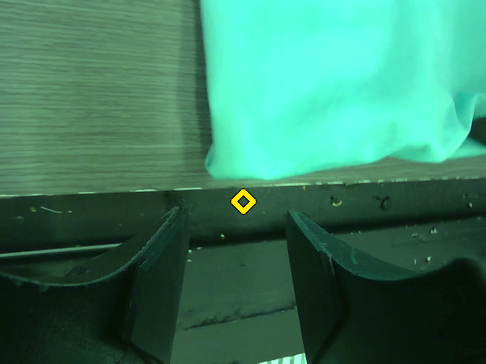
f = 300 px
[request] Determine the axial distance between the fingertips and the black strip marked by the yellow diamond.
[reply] 4.9 centimeters.
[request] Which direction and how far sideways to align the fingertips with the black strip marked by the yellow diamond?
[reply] Right 0.4 centimeters.
